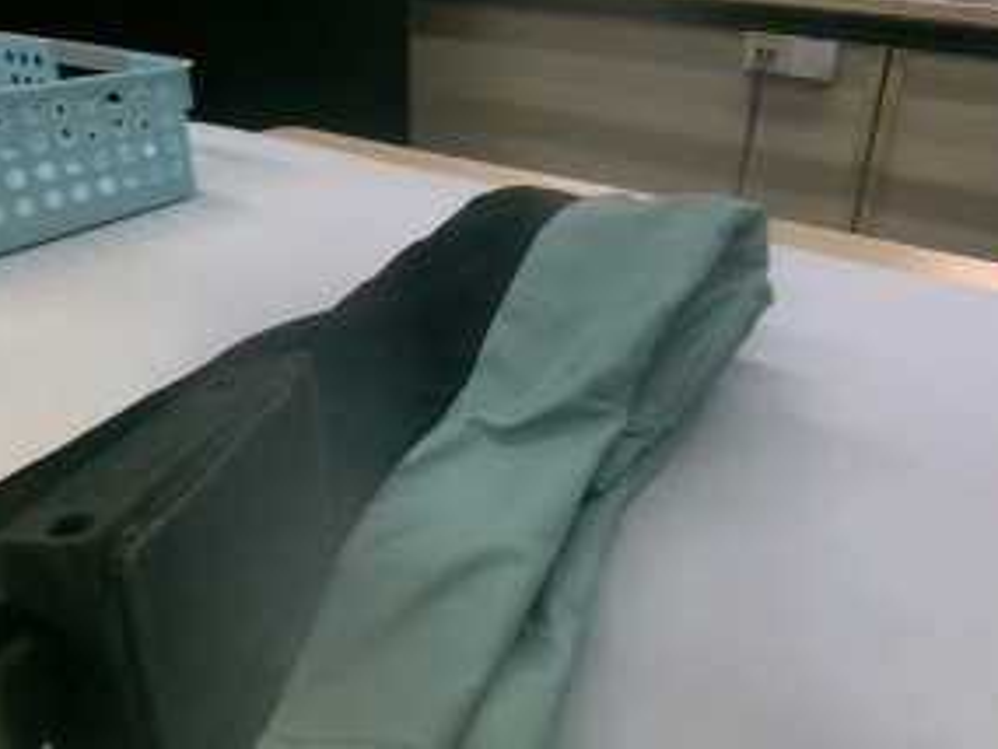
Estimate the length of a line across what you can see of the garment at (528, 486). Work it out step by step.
Real size: about 6.3 cm
Opposite edges: (424, 434), (616, 530)
Size in the image = sqrt((616 - 424)^2 + (530 - 434)^2) = 215 px
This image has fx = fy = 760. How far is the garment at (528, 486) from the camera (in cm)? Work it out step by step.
Distance from the camera = focal length * real size / size in the image = 760 * 6.3 / 215 = 22.3 cm
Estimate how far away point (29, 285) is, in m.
0.37
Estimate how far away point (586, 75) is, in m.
1.58
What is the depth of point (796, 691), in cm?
19.4
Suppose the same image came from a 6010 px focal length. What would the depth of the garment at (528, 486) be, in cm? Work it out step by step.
Distance from the camera = focal length * real size / size in the image = 6010 * 6.3 / 215 = 176.1 cm
